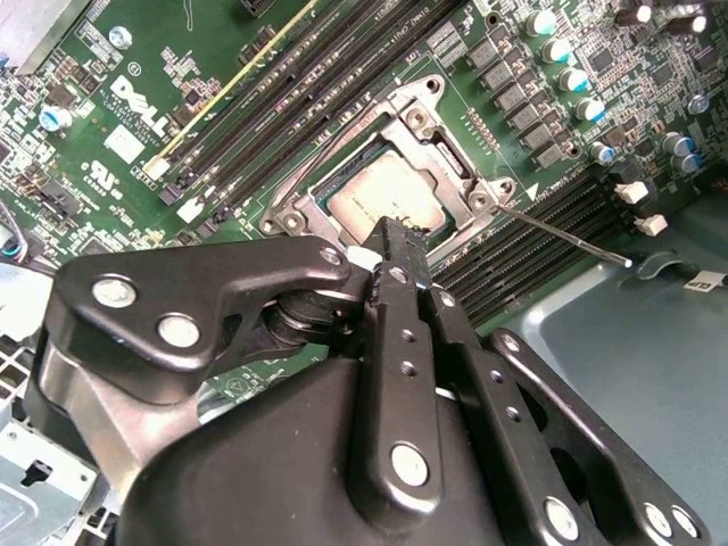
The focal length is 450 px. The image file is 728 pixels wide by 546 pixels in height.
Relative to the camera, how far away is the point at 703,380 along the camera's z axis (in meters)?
0.156

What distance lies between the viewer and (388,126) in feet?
0.600

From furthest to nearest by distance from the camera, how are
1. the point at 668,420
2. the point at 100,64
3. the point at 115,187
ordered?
the point at 115,187 → the point at 100,64 → the point at 668,420

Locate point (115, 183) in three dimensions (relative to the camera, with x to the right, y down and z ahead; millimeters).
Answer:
(-111, -39, 200)

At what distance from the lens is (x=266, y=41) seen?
0.569ft

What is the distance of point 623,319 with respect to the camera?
0.644 feet

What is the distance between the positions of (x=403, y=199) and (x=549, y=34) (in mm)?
85

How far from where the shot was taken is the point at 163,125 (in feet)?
0.619

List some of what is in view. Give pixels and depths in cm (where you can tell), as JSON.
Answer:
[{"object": "cpu cover", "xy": [447, 129], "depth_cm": 18.6}, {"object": "thin silver locking lever", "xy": [567, 237]}]

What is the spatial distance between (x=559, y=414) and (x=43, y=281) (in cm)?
25.1

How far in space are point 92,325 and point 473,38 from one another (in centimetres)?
16.9

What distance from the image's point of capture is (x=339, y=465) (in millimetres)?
68

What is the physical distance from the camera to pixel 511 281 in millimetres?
224

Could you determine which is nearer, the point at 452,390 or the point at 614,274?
the point at 452,390

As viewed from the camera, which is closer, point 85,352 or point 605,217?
point 85,352

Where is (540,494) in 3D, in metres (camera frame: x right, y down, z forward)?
(0.027, 0.034, 0.068)

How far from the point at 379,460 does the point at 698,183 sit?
217 mm

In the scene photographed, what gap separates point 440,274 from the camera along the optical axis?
0.727 feet
